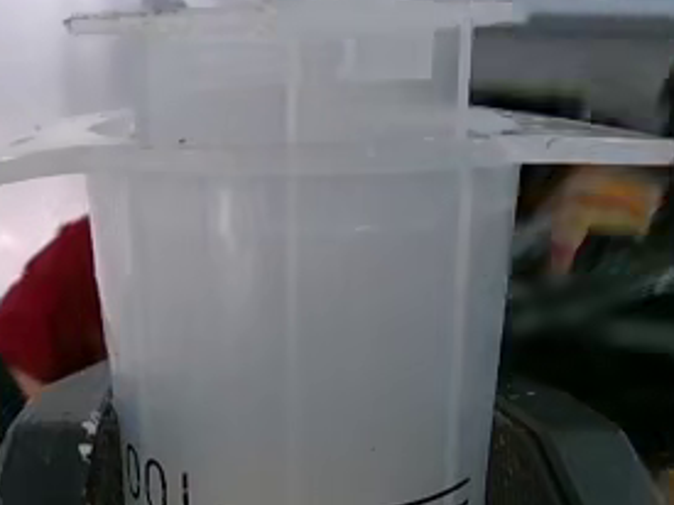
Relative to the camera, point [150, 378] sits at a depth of 3.1 in.
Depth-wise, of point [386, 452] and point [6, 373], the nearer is point [386, 452].
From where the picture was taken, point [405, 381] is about 3.1 in away.
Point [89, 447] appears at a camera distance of 3.0 in.
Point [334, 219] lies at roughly 2.9 in from the camera.
